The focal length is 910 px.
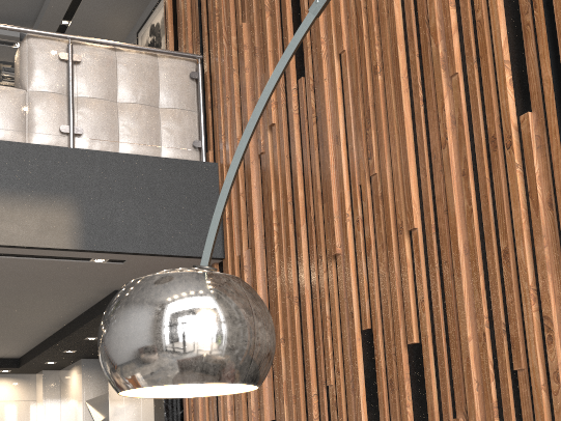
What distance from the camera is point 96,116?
5.41m

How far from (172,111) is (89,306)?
177 cm

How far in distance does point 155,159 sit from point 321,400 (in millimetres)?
1909

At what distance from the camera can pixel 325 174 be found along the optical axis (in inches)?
174

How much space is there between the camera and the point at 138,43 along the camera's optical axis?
8.82m

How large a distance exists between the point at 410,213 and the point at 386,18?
90 cm

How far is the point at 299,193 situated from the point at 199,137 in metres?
1.33

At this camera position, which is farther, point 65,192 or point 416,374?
point 65,192

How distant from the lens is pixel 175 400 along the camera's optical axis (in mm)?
5852

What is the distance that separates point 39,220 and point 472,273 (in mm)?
2587

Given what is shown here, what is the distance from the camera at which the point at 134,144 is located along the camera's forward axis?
5.50m

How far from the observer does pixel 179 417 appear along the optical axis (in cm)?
583

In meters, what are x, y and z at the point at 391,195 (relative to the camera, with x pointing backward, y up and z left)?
(-3.92, 0.06, -0.47)

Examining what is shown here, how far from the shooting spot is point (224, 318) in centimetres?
149

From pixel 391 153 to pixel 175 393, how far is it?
2385 millimetres

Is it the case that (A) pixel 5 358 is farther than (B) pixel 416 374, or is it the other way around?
(A) pixel 5 358

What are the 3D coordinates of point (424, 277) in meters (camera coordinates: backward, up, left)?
(-3.66, -0.27, -0.57)

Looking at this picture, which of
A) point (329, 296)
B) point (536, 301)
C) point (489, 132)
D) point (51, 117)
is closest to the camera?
point (536, 301)

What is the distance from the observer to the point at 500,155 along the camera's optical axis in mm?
3329

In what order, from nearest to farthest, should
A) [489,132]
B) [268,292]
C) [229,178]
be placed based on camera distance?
[229,178] → [489,132] → [268,292]

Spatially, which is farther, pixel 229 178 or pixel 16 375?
pixel 16 375

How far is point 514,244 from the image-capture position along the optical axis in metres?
3.24

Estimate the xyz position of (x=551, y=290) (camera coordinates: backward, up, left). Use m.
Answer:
(-3.03, -0.27, -0.88)
